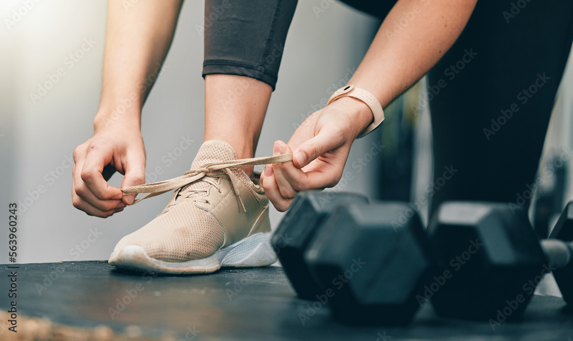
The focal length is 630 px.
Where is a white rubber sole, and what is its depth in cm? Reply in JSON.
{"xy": [206, 265], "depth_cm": 85.4}
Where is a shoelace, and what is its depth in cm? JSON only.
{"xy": [204, 173], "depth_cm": 92.8}
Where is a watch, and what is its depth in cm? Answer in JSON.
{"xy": [365, 100], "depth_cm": 88.2}
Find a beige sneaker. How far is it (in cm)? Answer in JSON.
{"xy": [204, 220], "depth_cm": 86.8}
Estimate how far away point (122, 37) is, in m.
1.035
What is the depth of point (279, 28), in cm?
95.3
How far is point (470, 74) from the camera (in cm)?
110.1
